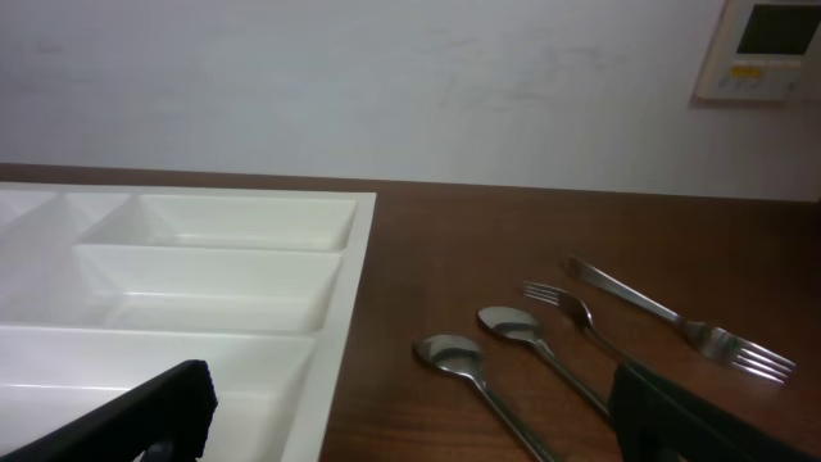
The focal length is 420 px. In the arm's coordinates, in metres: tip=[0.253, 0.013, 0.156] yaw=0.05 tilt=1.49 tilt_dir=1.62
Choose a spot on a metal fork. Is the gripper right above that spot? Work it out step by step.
Metal fork: at (734, 352)
Where the gripper would land: below the picture
Error right in the picture: about 0.266 m
Error up in the picture: about 0.178 m
Picture right, in the arm's axes = (cos(yaw), sin(yaw)) = (cos(0.05), sin(0.05)) = (0.999, 0.050)
Picture up, in the arm's axes = (-sin(yaw), cos(yaw)) = (-0.050, 0.999)
Move = error right * picture right + error up * picture up = 0.266 * (0.999, 0.050) + 0.178 * (-0.050, 0.999) = (0.257, 0.191) m
Goal = tip + move = (0.253, 0.013) + (0.257, 0.191) = (0.510, 0.204) m
Distance to move = sqrt(0.257^2 + 0.191^2) = 0.320 m
Lined up (within 0.02 m)? 0.320 >= 0.02, so no
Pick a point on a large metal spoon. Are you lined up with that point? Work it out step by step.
Large metal spoon: at (449, 352)
Where the gripper would land: below the picture
Error right in the picture: about 0.036 m
Error up in the picture: about 0.171 m
Picture right, in the arm's axes = (cos(yaw), sin(yaw)) = (cos(0.05), sin(0.05)) = (0.999, 0.050)
Picture up, in the arm's axes = (-sin(yaw), cos(yaw)) = (-0.050, 0.999)
Move = error right * picture right + error up * picture up = 0.036 * (0.999, 0.050) + 0.171 * (-0.050, 0.999) = (0.027, 0.173) m
Goal = tip + move = (0.253, 0.013) + (0.027, 0.173) = (0.280, 0.186) m
Distance to move = sqrt(0.027^2 + 0.173^2) = 0.175 m
Lined up (within 0.02 m)? 0.175 >= 0.02, so no
